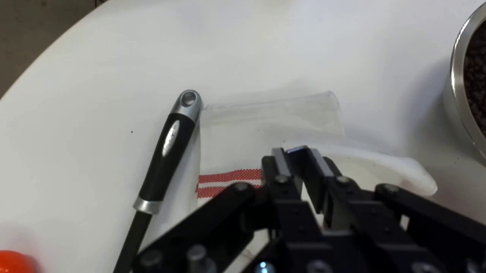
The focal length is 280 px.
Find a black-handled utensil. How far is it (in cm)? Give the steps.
Pixel: (183, 118)
Opposite edges: (145, 177), (168, 187)
Span in pixels = sqrt((168 - 145)^2 + (187 - 177)^2) = 25 px
Real span: about 2.3 cm
Depth = focal length * real span / span in pixels = 280 * 2.3 / 25 = 25.8 cm
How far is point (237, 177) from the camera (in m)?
0.252
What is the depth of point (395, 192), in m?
0.119
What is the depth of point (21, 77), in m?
0.312
